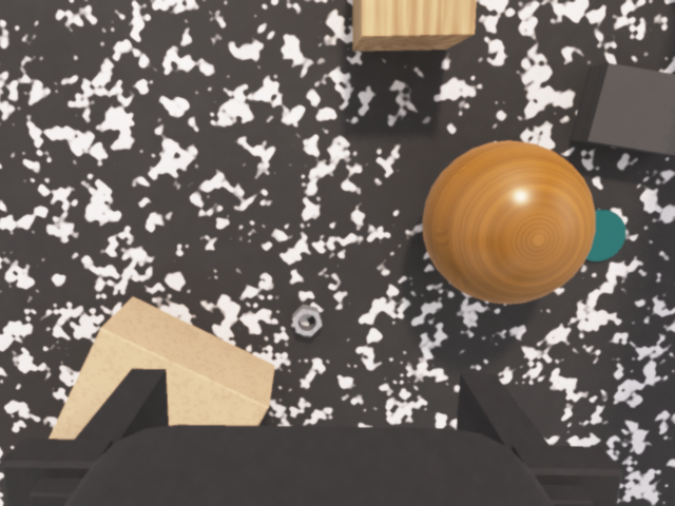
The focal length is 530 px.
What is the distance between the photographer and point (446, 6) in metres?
0.193

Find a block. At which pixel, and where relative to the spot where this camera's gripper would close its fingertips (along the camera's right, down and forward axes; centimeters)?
(637, 109), offset (13.6, -10.8, 6.1)

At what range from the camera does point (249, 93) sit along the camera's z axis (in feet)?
0.775

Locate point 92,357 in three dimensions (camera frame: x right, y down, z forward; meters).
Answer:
(-0.103, 0.044, 0.217)

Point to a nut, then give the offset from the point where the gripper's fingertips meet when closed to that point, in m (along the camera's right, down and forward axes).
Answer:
(310, 328), offset (-0.005, -0.010, 0.090)

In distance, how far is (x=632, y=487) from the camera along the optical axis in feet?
0.970

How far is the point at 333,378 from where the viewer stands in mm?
271

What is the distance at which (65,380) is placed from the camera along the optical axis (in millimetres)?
264

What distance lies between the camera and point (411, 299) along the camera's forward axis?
10.37 inches

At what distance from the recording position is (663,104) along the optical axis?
0.758 ft

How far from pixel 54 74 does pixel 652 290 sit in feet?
0.986

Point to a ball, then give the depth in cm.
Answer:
(508, 222), 19.0 cm

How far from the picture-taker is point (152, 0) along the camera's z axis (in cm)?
22.5

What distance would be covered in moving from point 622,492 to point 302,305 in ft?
0.676

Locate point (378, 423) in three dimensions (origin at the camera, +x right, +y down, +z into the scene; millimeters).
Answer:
(21, 90, 279)

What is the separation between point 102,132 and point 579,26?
8.58 inches

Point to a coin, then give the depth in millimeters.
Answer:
(606,235), 259 millimeters

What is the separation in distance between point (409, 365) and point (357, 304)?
1.69 inches

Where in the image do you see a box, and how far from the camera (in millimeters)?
(192, 365), 226 millimeters
